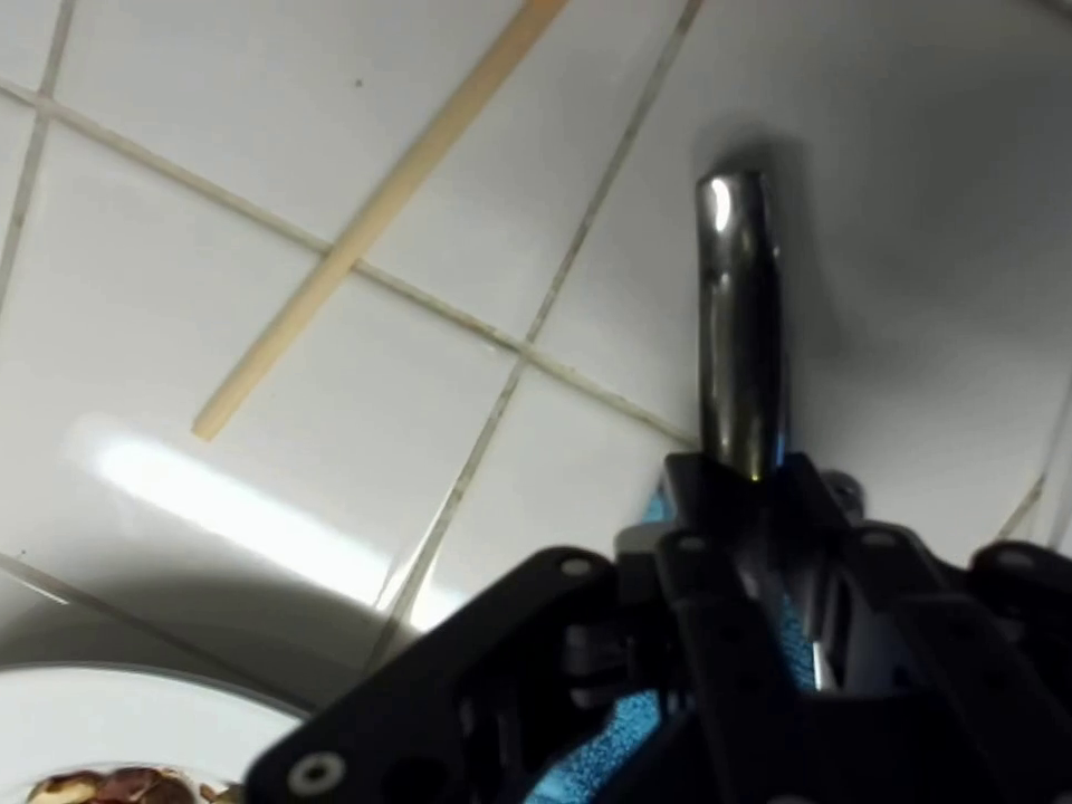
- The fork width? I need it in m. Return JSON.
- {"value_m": 0.016}
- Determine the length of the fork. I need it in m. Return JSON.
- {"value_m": 0.060}
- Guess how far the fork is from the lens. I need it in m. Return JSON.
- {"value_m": 0.158}
